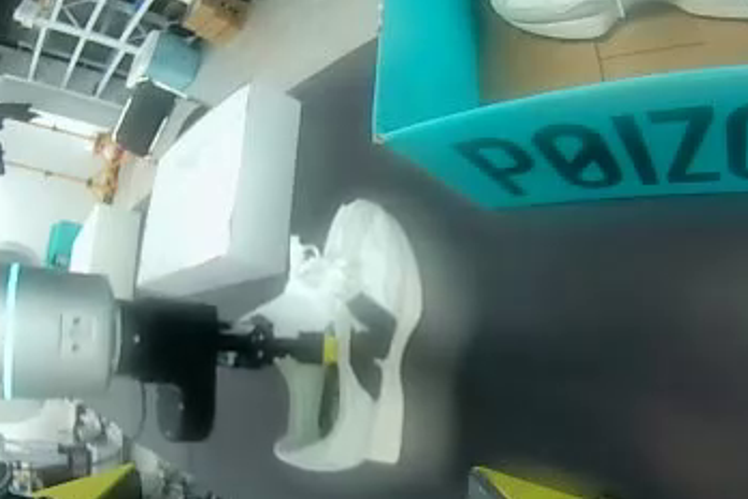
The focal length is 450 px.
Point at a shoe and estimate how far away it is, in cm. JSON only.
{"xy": [351, 293], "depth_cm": 43.7}
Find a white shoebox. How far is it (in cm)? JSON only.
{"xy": [218, 231], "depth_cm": 61.9}
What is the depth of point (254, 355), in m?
0.36
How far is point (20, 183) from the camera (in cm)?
379.1
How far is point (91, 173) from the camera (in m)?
4.30
